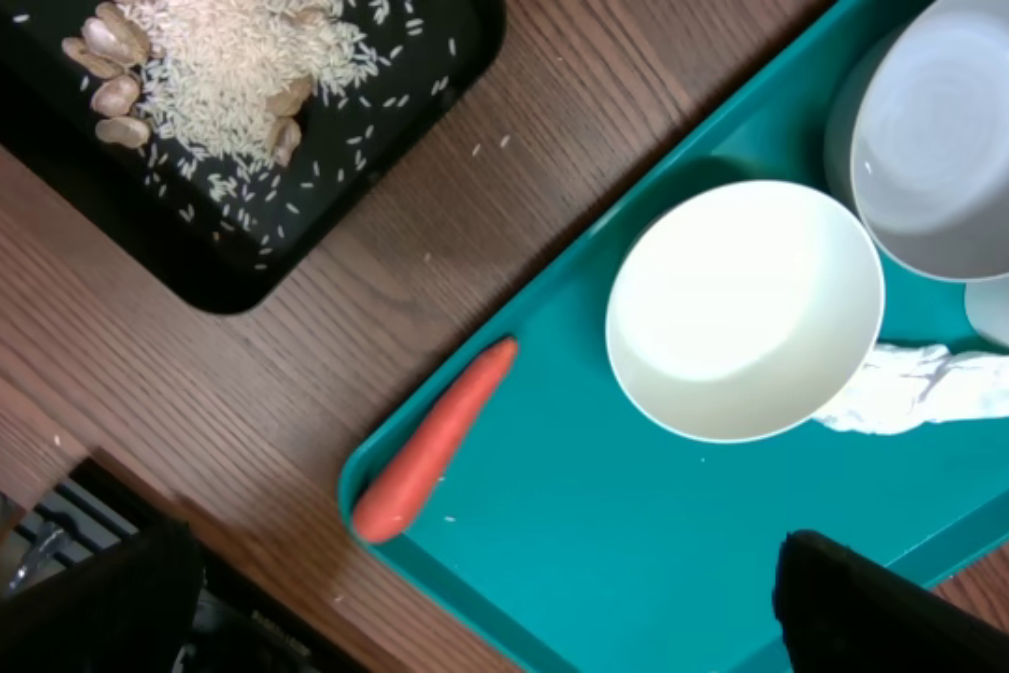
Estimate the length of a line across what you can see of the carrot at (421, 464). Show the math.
Actual span: about 13.2 cm
Edge pixels: (363, 539), (516, 346)
Apparent span = sqrt((516 - 363)^2 + (539 - 346)^2) = 246 px
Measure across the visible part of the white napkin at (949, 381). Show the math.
Actual span: about 3.6 cm
Edge pixels: (949, 350), (949, 419)
Apparent span = 419 - 350 = 69 px
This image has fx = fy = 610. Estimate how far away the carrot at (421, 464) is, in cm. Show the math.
Depth = focal length * actual span / apparent span = 610 * 13.2 / 246 = 32.7 cm
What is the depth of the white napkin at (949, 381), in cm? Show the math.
Depth = focal length * actual span / apparent span = 610 * 3.6 / 69 = 31.8 cm
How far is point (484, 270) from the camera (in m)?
0.305
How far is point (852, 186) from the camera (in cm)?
25.3
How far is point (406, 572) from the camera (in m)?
0.353
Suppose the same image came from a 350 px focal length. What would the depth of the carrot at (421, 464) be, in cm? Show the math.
Depth = focal length * actual span / apparent span = 350 * 13.2 / 246 = 18.8 cm
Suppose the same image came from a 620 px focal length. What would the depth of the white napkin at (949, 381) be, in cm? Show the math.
Depth = focal length * actual span / apparent span = 620 * 3.6 / 69 = 32.3 cm
